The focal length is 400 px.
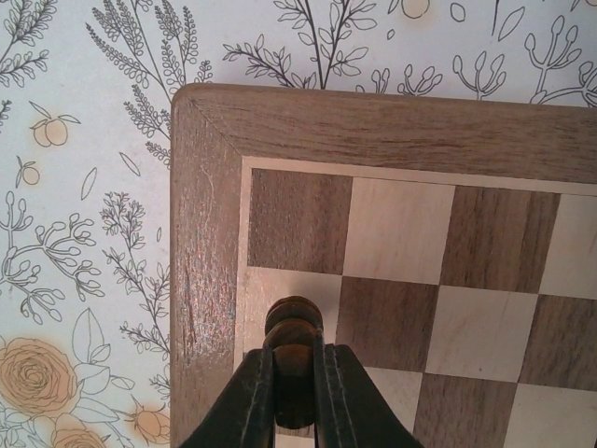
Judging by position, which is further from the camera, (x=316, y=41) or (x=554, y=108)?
(x=316, y=41)

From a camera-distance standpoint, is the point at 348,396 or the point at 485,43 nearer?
the point at 348,396

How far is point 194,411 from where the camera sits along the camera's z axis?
0.140 m

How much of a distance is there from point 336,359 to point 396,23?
0.353 feet

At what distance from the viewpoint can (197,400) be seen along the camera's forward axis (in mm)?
139

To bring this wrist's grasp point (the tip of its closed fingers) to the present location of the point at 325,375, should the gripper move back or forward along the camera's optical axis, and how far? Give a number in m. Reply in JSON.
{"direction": "back", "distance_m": 0.021}

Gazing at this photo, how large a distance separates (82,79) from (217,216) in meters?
0.074

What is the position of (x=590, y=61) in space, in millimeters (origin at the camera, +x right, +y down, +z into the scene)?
(94, -52, 129)

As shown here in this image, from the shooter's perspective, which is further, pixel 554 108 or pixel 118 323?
pixel 118 323

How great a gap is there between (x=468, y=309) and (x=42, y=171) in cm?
15.9

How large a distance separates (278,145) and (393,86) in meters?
0.047

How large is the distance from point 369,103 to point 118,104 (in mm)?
90

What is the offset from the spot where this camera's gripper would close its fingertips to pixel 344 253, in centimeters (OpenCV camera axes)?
(1.4, -2.6, 2.8)

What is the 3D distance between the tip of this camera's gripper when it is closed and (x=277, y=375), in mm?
18

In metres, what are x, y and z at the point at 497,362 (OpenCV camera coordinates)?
(0.063, 0.044, 0.127)

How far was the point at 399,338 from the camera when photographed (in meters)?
0.128

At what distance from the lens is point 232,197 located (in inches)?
4.79

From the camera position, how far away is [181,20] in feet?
0.441

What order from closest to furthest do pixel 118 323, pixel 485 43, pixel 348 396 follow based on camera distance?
pixel 348 396, pixel 485 43, pixel 118 323

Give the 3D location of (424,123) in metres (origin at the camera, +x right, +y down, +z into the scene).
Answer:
(0.035, -0.028, 0.113)

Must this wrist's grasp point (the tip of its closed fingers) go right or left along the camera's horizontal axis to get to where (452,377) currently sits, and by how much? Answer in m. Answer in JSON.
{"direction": "right", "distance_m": 0.049}

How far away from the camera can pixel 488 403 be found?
0.131 m

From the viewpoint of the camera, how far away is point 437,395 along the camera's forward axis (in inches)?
5.16

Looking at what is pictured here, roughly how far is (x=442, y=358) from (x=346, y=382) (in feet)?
0.233

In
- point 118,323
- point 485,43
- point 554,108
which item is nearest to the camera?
point 554,108

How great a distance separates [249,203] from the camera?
0.122m

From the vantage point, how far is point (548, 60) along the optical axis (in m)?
0.130
